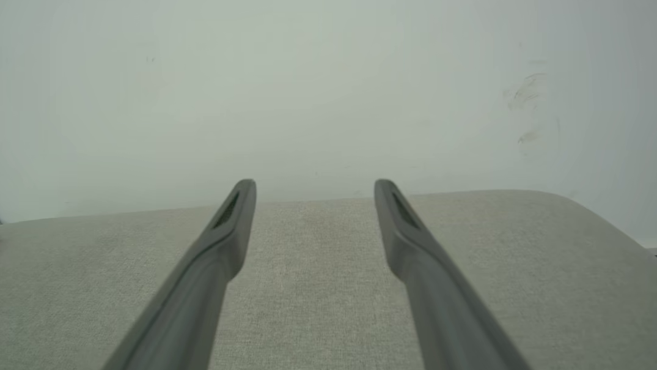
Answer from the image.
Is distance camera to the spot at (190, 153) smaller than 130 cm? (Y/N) Y.
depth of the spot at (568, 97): Close to 57.6 cm.
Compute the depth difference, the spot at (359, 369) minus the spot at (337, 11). Estimated -28.6 cm.
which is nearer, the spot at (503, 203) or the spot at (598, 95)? the spot at (503, 203)
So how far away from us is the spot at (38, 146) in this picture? Roughly 65.4 cm.
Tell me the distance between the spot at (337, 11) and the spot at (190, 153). 42.6 cm or so.
